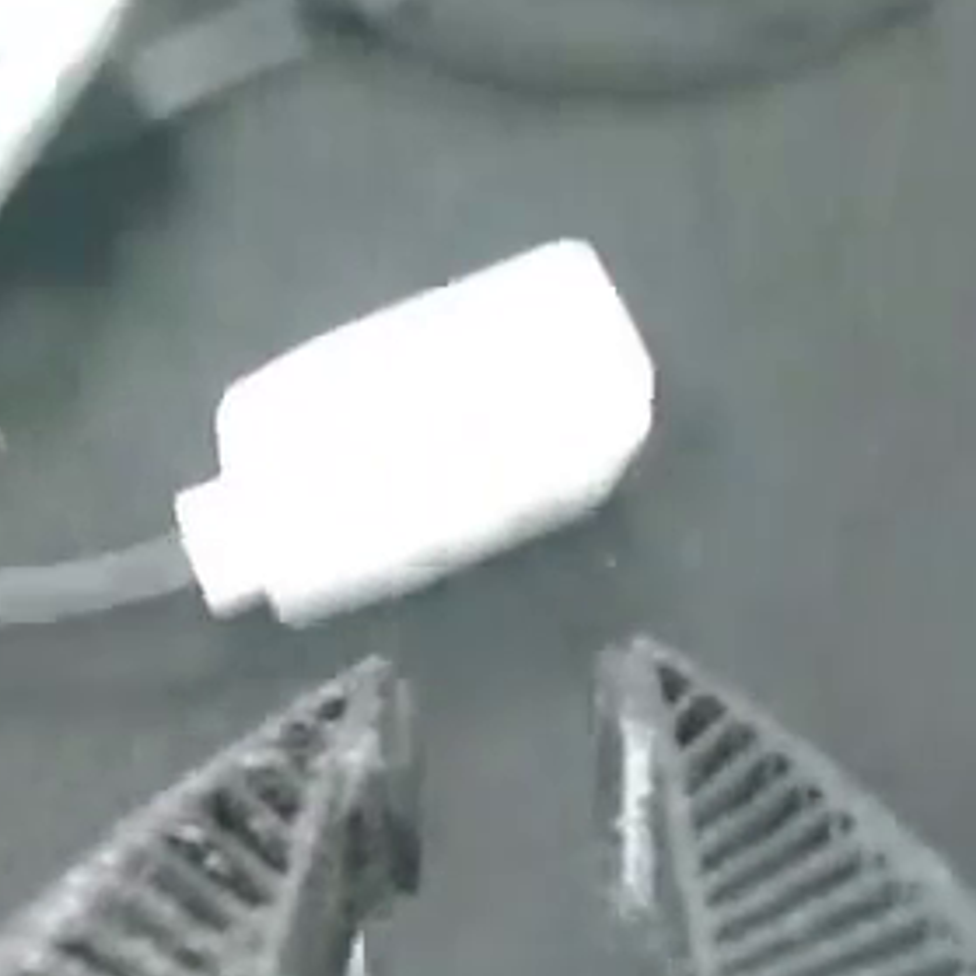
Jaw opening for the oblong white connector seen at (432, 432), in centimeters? 3.2 cm
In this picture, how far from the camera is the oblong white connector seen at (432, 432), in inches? 7.2 in
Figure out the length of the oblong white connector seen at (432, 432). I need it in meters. 0.059 m
